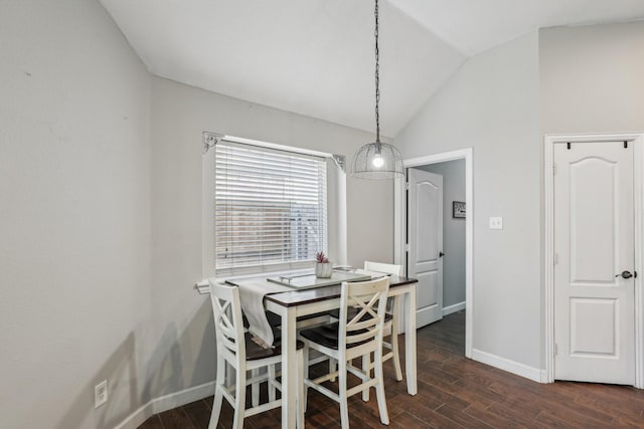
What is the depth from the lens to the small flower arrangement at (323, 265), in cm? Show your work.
Edges: (323, 251), (321, 278)
True size parallel to the image plane ≈ 23.1 cm
Size in the image = √((323 - 321)² + (278 - 251)²) = 27 px
Focal length ≈ 320 px
Distance = focal length · true size / size in the image = 320 · 23.1 / 27 = 273.8 cm
